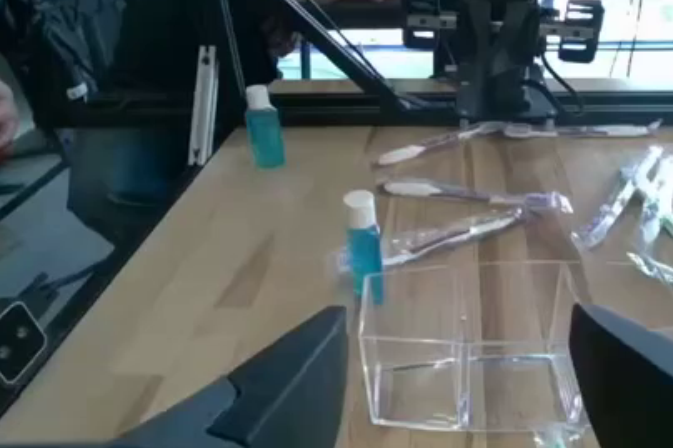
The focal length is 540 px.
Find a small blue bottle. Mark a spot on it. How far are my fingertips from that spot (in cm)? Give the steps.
Where the fingertips would meet: at (470, 322), depth: about 10.9 cm
Small blue bottle: at (260, 117), depth: about 58.3 cm
Ahead = object depth - fingertip depth = 58.3 - 10.9 = 47.4 cm
Right of the fingertips: about -18.0 cm
Down from the fingertips: about -14.1 cm
Total distance = sqrt(ahead^2 + right^2 + down^2) = sqrt(47.4^2 + (-18.0)^2 + (-14.1)^2) = 52.6 cm
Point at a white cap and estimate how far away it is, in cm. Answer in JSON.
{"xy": [360, 200], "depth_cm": 38.1}
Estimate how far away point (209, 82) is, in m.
0.645
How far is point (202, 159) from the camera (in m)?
0.629
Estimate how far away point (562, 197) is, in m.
0.534
